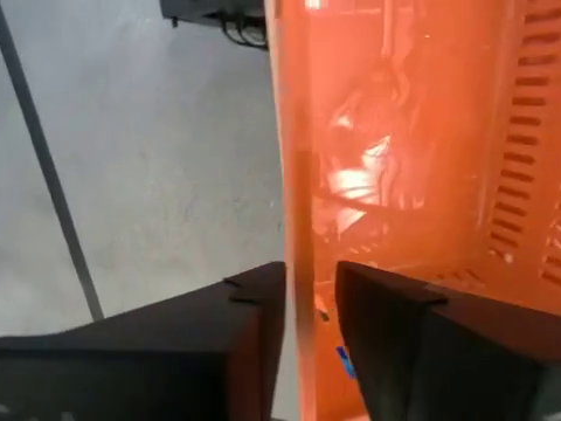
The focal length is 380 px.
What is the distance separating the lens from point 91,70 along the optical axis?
108.6cm

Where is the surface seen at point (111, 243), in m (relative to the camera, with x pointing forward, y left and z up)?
(1.323, 0.595, -0.118)

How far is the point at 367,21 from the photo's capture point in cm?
16.5

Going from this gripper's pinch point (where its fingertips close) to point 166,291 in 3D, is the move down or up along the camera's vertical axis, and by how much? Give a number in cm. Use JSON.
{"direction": "down", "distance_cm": 26.5}

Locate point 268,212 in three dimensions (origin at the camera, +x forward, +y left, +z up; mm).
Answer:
(1069, 35, -5)

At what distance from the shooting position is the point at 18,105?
1211 mm

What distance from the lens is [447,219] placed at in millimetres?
191

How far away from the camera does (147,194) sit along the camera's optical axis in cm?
118.6

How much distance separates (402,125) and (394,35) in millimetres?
39

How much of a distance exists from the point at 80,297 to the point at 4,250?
394mm

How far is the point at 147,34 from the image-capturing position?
39.07 inches

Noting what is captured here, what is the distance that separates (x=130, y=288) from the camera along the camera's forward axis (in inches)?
54.13

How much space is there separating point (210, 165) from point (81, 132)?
1.505 ft

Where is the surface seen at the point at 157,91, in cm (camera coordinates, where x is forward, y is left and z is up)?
(104.4, 34.1, 32.8)

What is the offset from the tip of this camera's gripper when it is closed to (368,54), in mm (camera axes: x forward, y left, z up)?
(57, -29, 89)

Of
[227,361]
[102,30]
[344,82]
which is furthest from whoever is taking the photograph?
[102,30]

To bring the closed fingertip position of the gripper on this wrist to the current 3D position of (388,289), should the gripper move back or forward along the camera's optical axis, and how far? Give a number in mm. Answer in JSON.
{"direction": "back", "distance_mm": 32}

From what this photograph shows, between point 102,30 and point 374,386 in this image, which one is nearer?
point 374,386

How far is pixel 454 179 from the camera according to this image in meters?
0.18

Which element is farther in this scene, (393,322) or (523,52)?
(523,52)

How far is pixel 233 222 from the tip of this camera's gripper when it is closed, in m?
1.02

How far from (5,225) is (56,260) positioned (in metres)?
0.26

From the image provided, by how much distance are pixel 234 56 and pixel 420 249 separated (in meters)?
0.87

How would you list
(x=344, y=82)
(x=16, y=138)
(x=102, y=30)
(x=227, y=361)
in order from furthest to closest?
(x=16, y=138) > (x=102, y=30) > (x=344, y=82) > (x=227, y=361)

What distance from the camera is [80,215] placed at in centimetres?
132.5

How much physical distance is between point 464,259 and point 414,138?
7.0 cm
